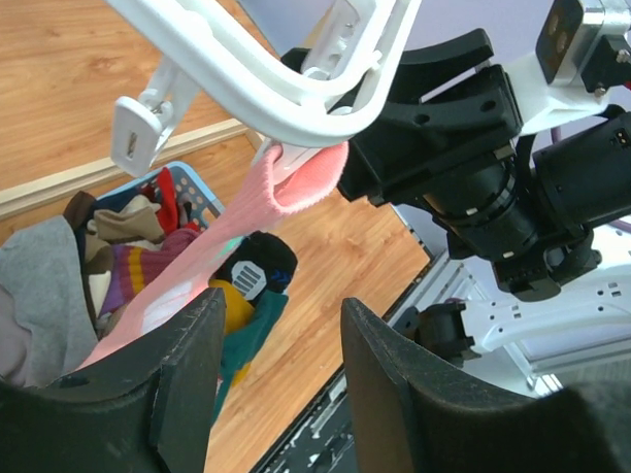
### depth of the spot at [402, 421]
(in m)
0.067 meters.

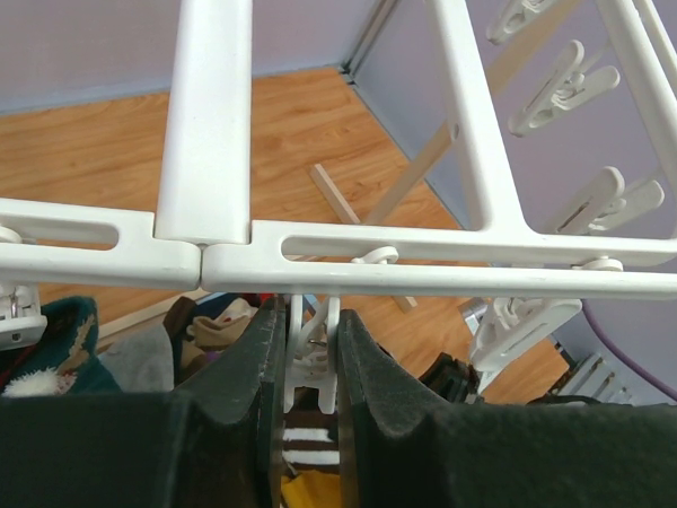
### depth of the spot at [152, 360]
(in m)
0.416 meters.

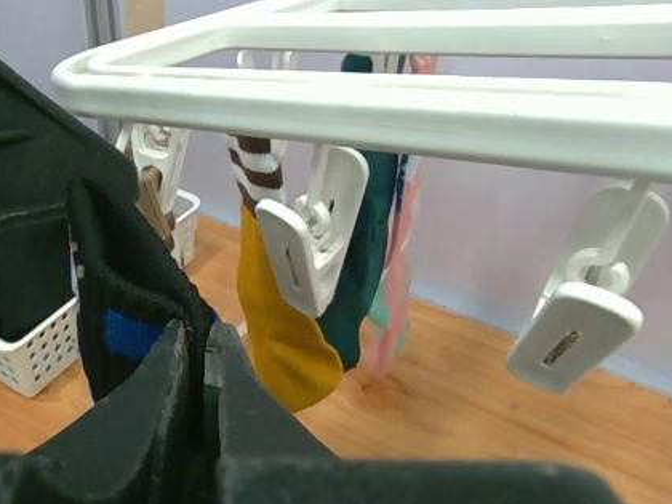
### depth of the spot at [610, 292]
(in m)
0.143 meters.

